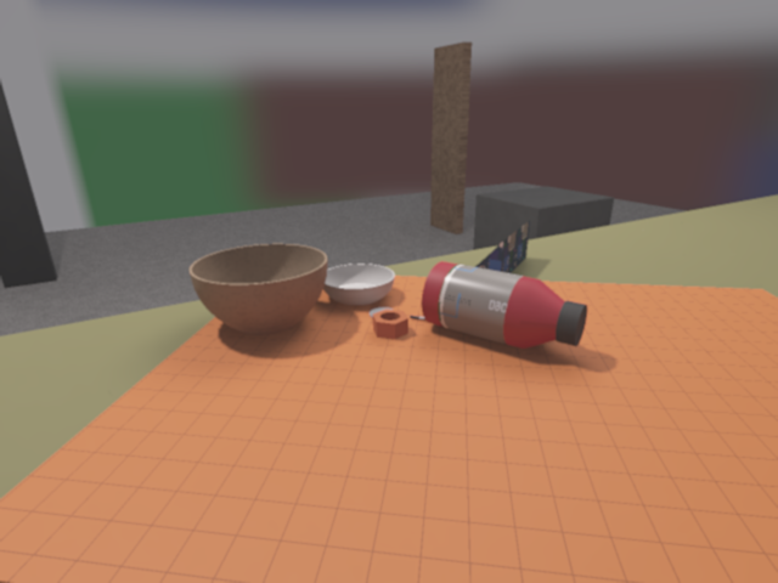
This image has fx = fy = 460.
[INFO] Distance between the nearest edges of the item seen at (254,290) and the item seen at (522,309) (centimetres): 7.9 cm
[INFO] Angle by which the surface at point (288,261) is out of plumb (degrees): 13 deg
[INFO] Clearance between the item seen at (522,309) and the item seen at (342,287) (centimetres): 5.6 cm
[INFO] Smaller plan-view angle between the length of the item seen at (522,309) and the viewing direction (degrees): 55 deg
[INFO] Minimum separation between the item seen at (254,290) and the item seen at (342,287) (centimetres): 1.0 cm
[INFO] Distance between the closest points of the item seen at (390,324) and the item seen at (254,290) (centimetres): 4.5 cm
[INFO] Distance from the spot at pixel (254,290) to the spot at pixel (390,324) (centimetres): 10.4 cm
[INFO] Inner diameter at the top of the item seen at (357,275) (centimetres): 6.8 cm
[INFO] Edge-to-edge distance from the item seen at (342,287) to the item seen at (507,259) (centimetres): 8.3 cm
